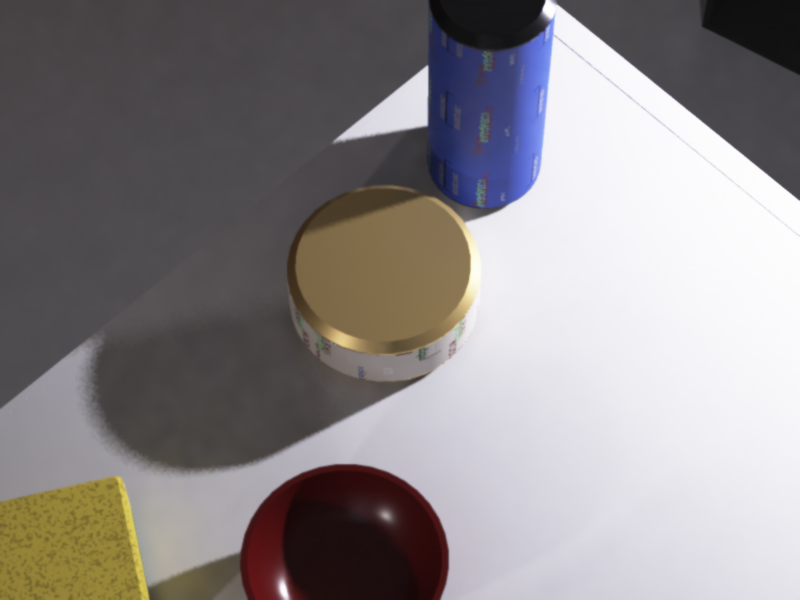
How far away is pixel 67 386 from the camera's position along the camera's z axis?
3.193 ft

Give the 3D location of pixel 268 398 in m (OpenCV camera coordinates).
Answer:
(-0.058, 0.043, 0.970)

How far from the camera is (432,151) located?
997 mm

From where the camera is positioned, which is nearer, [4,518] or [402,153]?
[4,518]

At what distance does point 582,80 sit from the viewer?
3.444 feet

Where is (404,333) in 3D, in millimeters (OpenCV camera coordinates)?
(2, 14, 945)

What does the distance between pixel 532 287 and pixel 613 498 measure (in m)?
0.108

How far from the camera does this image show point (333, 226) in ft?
3.186

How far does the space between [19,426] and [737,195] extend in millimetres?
343

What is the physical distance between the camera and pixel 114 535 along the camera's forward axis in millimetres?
901

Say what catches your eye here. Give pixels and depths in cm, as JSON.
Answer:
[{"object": "can", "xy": [487, 97], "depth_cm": 93.1}]

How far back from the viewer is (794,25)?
2.777 metres

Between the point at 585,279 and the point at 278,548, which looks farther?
the point at 585,279

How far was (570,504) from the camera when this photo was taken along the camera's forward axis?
3.100ft

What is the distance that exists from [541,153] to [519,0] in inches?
4.47

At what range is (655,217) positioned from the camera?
101.3 centimetres

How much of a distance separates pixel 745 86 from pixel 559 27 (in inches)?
67.75

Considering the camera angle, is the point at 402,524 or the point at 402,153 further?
the point at 402,153
